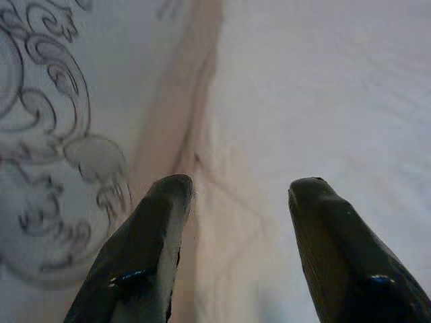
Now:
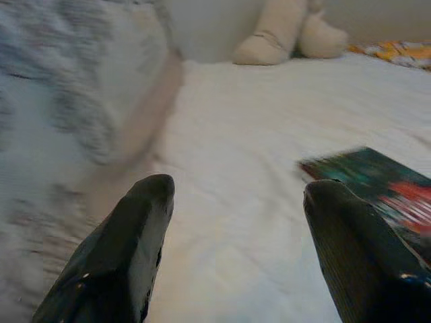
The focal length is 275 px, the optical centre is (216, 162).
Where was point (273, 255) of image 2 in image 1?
out of view
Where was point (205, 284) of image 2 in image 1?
out of view
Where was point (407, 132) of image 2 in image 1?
out of view
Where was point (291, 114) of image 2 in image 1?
out of view
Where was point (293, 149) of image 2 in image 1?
out of view
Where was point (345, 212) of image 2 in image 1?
on the gripper
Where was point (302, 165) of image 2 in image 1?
out of view
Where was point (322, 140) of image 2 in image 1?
out of view
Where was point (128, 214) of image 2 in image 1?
on the gripper
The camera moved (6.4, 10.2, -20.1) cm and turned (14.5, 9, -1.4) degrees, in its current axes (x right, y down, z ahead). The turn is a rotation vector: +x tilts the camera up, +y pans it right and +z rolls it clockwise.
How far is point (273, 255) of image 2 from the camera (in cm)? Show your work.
Same point in image 1: out of view, so can't triangulate
Estimated depth ≈ 27.7 cm
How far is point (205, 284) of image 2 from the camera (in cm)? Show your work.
Same point in image 1: out of view, so can't triangulate
Estimated depth ≈ 25.9 cm
